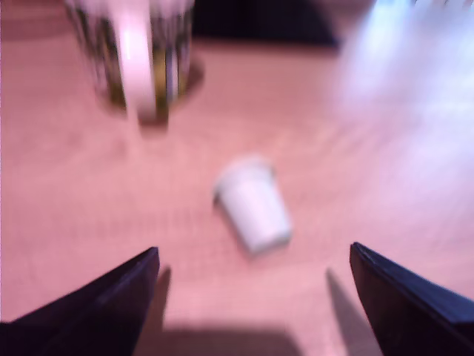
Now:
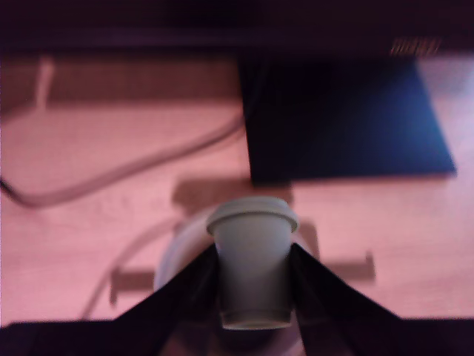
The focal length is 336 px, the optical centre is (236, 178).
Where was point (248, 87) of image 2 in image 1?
out of view
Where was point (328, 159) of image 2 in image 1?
[242, 23]
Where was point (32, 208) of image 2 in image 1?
out of view
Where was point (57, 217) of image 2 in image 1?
out of view
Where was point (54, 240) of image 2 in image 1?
out of view
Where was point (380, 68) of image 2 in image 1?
out of view
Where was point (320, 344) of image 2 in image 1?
on the gripper
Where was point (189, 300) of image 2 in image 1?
on the gripper
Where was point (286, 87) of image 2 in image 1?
out of view
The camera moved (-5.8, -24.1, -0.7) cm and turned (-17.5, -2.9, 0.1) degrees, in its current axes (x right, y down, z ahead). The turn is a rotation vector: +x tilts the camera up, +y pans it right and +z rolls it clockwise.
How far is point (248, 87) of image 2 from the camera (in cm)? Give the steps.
Match in image 1: out of view, so can't triangulate
Depth by eye ≈ 32.1 cm
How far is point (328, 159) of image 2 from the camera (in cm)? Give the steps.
Match in image 1: (242, 23)
Lens distortion: small
With the camera's turn undone = (242, 23) rotated by (17.5, 2.9, -0.1) degrees = (262, -128)
Disparity in y = -128 − 159 = -287 px
Pixels from centre = -128 − 178 = -306 px
Depth = (focal length × move down − pixels from centre × move ahead) ÷ disparity = (336 × (-24.1) − (-306) × (-0.7)) ÷ (-287) = (-8097.6 − 214.2) ÷ (-287) = -8311.8 ÷ (-287) = 29.0 cm
